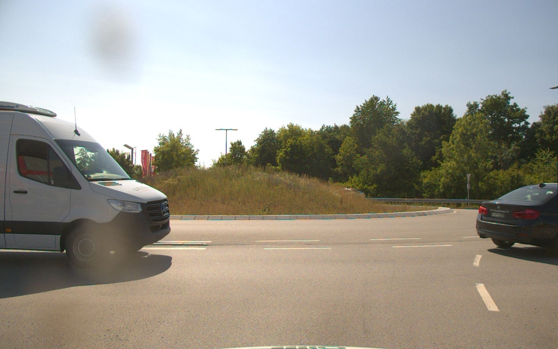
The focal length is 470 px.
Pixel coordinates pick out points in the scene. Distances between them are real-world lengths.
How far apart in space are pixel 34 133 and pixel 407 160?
167 ft

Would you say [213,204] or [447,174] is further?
[447,174]

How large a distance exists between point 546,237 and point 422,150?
196ft

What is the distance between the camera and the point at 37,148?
26.0ft

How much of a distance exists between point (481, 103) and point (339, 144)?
67.7 ft

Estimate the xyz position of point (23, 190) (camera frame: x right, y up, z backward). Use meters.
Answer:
(-4.34, -0.30, -7.84)

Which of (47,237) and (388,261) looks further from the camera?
(388,261)

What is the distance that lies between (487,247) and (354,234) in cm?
354

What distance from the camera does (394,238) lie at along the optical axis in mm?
12207

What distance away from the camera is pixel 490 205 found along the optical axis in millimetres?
9861

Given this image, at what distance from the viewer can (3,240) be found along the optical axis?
789 centimetres

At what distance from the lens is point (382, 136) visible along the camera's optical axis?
183 ft

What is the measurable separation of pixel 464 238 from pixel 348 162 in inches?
2169

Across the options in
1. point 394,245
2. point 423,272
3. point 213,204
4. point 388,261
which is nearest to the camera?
point 423,272

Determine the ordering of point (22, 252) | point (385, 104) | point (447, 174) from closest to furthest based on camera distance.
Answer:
point (22, 252) → point (447, 174) → point (385, 104)

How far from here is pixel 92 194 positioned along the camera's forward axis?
25.7ft

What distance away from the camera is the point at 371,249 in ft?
33.3

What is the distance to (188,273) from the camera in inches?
295

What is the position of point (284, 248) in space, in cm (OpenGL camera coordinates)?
(1, -158, -1012)

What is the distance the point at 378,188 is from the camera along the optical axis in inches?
2071

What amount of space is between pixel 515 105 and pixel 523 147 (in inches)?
328

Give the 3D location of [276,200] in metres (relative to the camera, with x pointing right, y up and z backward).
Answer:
(-0.37, -1.38, -23.88)

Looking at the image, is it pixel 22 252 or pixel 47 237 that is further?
pixel 22 252
